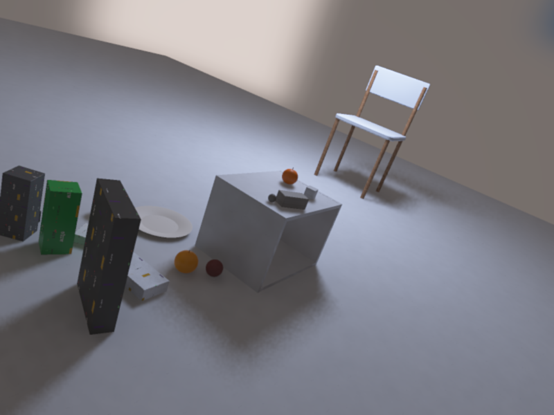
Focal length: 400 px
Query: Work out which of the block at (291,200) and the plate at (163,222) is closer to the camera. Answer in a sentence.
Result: The block is closer to the camera.
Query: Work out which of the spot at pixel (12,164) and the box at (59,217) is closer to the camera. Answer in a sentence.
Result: The box at (59,217) is closer to the camera.
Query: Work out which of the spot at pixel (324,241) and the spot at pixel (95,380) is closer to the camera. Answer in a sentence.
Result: The spot at pixel (95,380) is closer to the camera.
